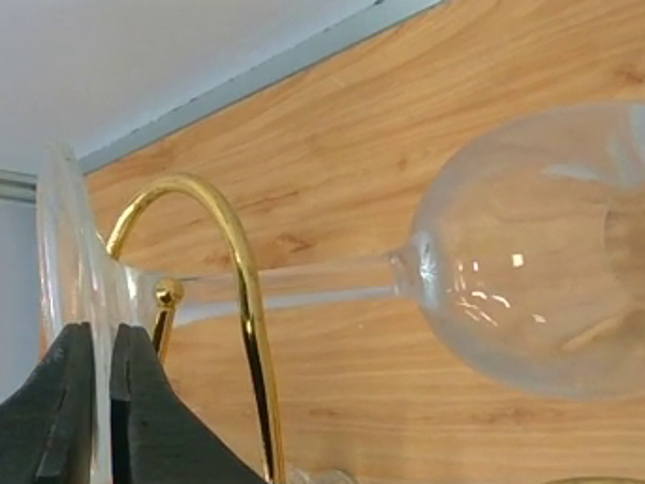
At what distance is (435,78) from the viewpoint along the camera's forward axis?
0.55 meters

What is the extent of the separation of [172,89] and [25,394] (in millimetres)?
664

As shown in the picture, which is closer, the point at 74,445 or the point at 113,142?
the point at 74,445

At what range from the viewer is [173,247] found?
0.74 meters

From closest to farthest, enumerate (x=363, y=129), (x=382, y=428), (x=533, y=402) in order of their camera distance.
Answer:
(x=533, y=402) → (x=382, y=428) → (x=363, y=129)

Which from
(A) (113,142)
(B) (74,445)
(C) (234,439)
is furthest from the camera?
(A) (113,142)

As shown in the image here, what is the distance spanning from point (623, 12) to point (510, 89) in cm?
7.1

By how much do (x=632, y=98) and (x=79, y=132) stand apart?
55.7 centimetres

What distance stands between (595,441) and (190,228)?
391mm

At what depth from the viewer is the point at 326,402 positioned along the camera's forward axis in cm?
58.6

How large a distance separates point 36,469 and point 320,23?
0.58 meters

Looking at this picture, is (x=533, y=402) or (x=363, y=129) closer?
(x=533, y=402)

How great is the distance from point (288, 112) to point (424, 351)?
8.82 inches

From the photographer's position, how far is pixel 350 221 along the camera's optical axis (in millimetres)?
590

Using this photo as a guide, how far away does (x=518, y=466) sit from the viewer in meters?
0.48

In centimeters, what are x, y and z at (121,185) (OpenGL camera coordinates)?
(-21.0, 5.9, -82.6)

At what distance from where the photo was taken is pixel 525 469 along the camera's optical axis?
476mm

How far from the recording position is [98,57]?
659mm

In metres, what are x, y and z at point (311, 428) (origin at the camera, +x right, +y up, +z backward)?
(-0.010, -0.133, -0.593)

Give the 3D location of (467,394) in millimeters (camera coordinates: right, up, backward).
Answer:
(81, -90, -508)

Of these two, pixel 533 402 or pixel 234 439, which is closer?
pixel 533 402

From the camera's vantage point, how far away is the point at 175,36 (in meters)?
0.64

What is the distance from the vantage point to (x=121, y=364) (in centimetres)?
11.5
